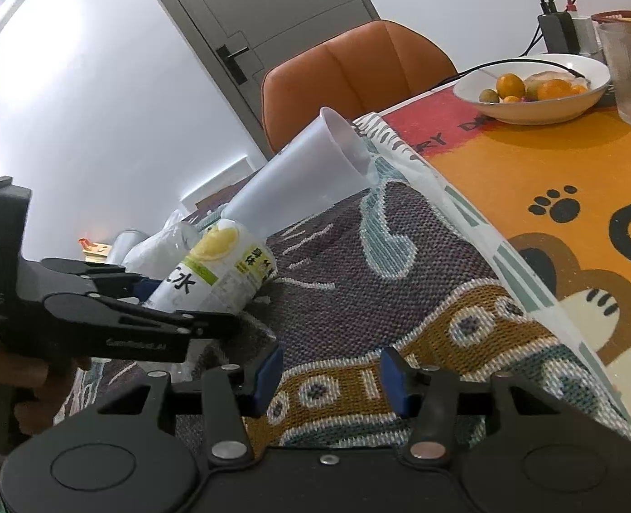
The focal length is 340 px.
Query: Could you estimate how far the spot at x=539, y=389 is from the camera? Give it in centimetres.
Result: It's about 7 cm away.
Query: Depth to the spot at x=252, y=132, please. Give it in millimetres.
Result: About 1642 mm from the camera.
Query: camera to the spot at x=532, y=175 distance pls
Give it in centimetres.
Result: The depth is 23 cm.
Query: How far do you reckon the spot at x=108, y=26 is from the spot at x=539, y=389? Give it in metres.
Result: That's roughly 2.03 m.
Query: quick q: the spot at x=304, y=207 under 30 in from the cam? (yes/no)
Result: Yes
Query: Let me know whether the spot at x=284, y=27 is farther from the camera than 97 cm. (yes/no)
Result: Yes
